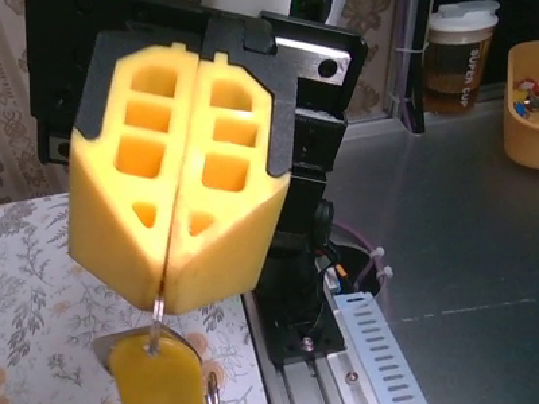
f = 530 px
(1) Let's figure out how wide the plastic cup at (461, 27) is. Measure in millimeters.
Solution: Something like 82 millimeters.
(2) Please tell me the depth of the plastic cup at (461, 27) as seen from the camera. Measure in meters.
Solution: 0.678 meters from the camera.
